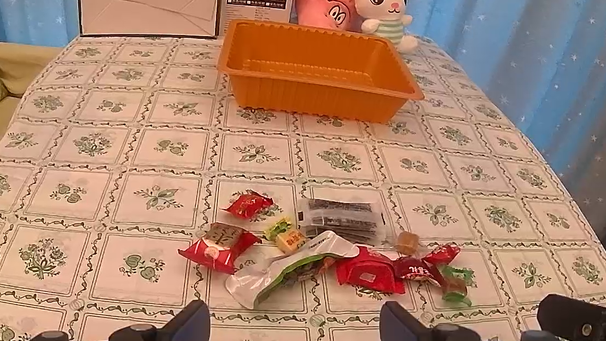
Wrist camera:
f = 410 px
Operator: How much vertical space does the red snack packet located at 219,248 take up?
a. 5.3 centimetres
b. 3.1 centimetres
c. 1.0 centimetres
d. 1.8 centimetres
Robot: b
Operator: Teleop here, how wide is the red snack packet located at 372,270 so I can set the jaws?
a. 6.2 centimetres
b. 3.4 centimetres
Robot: b
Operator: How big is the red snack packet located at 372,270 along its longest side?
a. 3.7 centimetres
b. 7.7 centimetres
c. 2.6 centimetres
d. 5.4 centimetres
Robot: d
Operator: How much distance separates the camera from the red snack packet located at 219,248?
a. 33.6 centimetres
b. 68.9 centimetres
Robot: a
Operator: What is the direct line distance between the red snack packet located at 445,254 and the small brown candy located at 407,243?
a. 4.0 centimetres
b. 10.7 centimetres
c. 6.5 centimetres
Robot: a
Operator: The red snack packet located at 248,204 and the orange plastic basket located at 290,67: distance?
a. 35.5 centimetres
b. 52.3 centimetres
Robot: a
